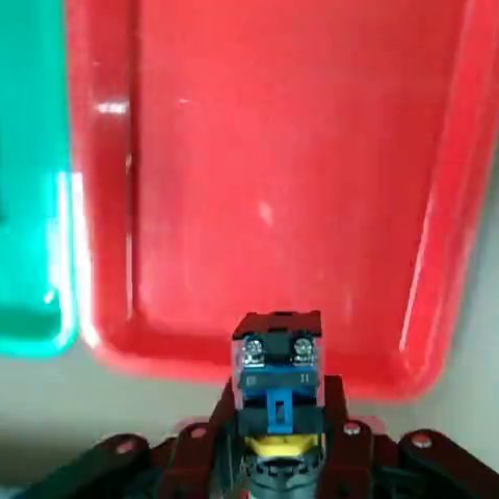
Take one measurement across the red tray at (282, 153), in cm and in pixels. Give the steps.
Real span: about 26.3 cm
Opposite edges: (75, 200), (481, 200)
Span in pixels = 481 - 75 = 406 px
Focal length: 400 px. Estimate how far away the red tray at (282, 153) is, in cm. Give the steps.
Distance from the camera = focal length * real span / span in pixels = 400 * 26.3 / 406 = 25.9 cm
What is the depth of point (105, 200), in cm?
27.1
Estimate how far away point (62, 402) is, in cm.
33.9
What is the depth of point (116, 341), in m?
0.30
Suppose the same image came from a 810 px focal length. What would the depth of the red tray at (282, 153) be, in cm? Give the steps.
Distance from the camera = focal length * real span / span in pixels = 810 * 26.3 / 406 = 52.5 cm
